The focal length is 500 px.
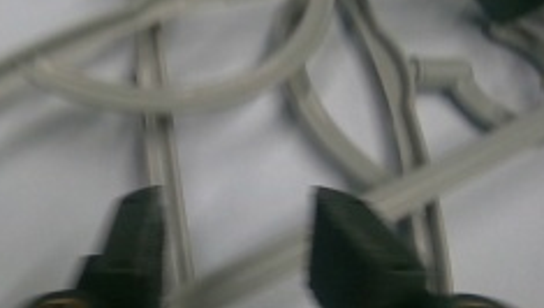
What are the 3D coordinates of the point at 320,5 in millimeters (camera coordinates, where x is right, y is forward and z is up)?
(20, 231, 64)

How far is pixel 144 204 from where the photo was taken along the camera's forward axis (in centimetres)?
10.1

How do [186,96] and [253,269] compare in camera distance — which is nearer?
[253,269]

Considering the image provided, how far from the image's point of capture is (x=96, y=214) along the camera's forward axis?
161 mm

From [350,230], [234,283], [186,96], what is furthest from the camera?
[186,96]

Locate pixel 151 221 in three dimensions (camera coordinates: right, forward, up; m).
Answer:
(-0.023, 0.093, -0.013)

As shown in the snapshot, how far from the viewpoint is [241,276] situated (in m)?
0.159

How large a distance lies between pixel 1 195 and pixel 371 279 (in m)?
0.131

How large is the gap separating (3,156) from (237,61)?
0.099 m

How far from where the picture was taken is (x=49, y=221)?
0.510ft

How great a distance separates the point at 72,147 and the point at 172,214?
0.044 meters

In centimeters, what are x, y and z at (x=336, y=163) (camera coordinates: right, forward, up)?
(2.3, 19.4, -0.4)

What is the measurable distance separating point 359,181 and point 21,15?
0.150 metres

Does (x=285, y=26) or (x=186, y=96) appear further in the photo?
(x=285, y=26)

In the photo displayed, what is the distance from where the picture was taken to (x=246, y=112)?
0.648 feet

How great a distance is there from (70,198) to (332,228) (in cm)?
10.3

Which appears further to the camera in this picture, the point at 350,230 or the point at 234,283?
the point at 234,283

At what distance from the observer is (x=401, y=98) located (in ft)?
0.696

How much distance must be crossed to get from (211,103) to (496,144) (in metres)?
0.112

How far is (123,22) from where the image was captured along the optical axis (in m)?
0.201

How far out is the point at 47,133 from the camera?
0.172 meters

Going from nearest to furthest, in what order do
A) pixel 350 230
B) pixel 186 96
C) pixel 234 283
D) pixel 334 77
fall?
pixel 350 230 → pixel 234 283 → pixel 186 96 → pixel 334 77

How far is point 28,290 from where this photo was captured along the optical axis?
142 mm
